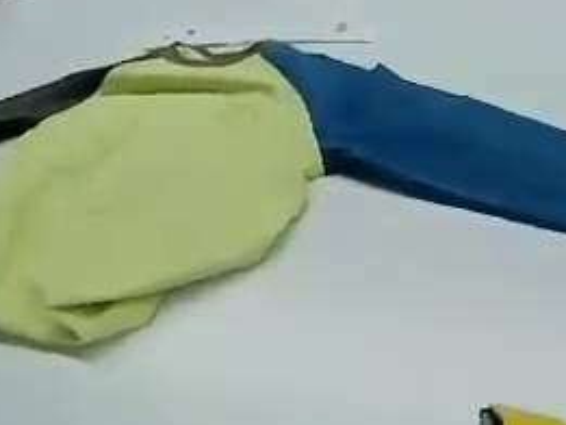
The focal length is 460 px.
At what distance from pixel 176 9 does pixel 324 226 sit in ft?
1.608

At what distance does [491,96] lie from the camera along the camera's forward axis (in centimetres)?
35.9

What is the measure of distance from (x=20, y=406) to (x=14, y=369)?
3.0 cm

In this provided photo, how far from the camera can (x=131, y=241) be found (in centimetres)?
28.8

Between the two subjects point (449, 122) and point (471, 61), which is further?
point (471, 61)

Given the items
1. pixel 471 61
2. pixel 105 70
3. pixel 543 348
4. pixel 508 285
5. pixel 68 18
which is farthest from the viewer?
pixel 68 18

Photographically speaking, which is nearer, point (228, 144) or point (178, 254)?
point (178, 254)

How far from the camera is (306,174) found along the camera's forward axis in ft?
1.048

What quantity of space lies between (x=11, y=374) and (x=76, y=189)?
161 mm

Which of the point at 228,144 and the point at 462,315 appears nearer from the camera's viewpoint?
the point at 462,315

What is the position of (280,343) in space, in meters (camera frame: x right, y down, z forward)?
(0.000, 0.071, 0.241)

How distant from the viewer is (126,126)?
15.84 inches

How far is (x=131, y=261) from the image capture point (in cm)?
27.1

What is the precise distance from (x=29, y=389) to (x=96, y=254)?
0.100 metres

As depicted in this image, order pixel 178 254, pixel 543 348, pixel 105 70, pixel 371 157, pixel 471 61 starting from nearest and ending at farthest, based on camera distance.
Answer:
pixel 543 348 < pixel 178 254 < pixel 371 157 < pixel 471 61 < pixel 105 70

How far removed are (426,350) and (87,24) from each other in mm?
720

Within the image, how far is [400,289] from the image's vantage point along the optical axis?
0.251 metres

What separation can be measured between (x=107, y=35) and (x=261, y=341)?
0.551m

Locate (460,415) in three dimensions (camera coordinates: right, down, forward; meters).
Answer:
(0.089, 0.098, 0.196)

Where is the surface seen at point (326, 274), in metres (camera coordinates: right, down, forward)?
(0.026, 0.036, 0.267)

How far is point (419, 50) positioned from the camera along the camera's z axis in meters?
0.431

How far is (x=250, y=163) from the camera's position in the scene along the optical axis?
331 millimetres

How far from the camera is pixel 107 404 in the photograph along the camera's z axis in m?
0.227
